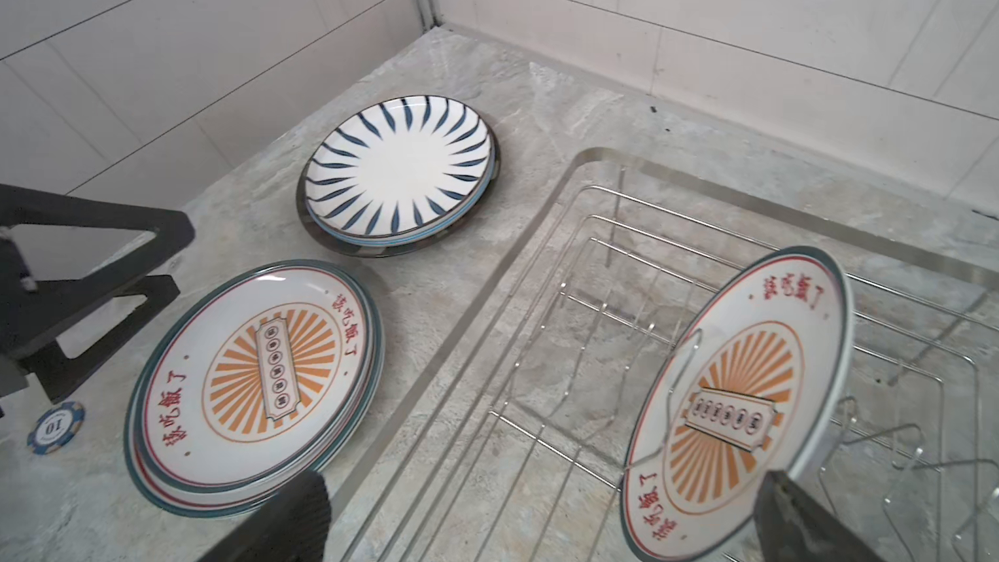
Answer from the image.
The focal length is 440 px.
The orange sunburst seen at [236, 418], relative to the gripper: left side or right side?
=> left
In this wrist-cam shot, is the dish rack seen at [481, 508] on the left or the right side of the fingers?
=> Pretty sure it's left.
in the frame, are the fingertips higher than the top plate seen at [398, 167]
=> No.
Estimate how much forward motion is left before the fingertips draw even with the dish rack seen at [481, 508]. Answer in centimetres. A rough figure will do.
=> Roughly 14 centimetres.
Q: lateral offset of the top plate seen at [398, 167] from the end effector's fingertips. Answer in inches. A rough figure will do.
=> It comes to 6 inches left.
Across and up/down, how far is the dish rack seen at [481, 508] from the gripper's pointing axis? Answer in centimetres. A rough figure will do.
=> Move 4 centimetres left and 21 centimetres down.
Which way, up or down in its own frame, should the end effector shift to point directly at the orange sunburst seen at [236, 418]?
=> Shift down.
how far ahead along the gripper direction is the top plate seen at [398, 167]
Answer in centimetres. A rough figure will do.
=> That'd be 41 centimetres.
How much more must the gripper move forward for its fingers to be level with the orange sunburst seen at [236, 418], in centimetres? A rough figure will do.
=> Estimated 20 centimetres.
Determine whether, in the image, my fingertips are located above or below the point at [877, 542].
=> The fingertips appear above the point at [877, 542] in the image.
